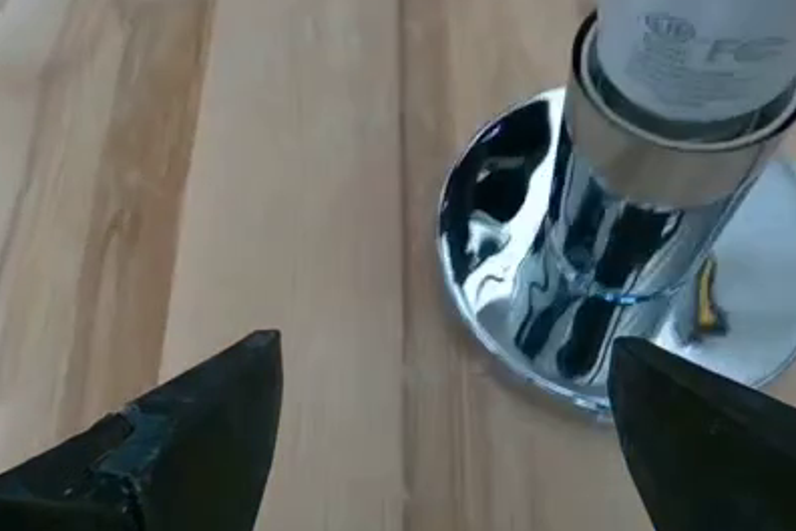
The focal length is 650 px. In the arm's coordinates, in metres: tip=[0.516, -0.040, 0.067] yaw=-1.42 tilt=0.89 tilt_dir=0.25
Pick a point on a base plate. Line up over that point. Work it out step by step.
Base plate: pixel (770, 282)
Going straight down, the gripper lands at: (462, 450)
Offset right in the image ≈ 0.084 m
Offset up in the image ≈ 0.042 m
Image right, in the arm's axes = (cos(yaw), sin(yaw)) = (cos(-1.42), sin(-1.42)) = (0.150, -0.989)
Image up, in the arm's axes = (-sin(yaw), cos(yaw)) = (0.989, 0.150)
Move = offset right × image right + offset up × image up = 0.084 × (0.150, -0.989) + 0.042 × (0.989, 0.150) = (0.054, -0.077) m
New position = tip + move = (0.516, -0.040) + (0.054, -0.077) = (0.570, -0.117) m
Distance to move = √(0.054² + (-0.077)²) = 0.094 m
Lined up already (within 0.02 m)? 0.094 ≥ 0.02, so no
